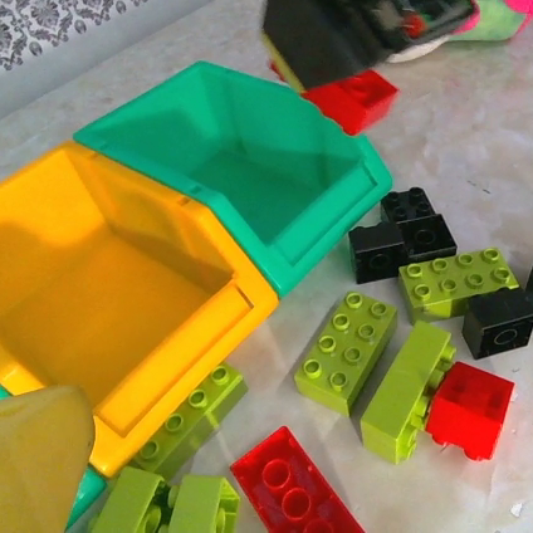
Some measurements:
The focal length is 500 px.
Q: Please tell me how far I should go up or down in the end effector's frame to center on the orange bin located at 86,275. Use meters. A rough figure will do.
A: The up/down move of the end effector in its own frame that lines it up with the orange bin located at 86,275 is 0.11 meters down.
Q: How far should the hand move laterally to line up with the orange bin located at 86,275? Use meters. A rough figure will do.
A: 0.17 meters left to line up with the orange bin located at 86,275.
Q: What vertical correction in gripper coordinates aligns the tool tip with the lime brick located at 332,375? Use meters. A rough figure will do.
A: In the gripper frame, the vertical correction needed to align with the lime brick located at 332,375 is 0.10 meters down.
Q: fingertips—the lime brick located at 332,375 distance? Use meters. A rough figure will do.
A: Around 0.16 meters, I'd say.
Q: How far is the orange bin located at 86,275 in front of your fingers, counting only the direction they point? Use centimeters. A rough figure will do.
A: Something like 23 centimeters.
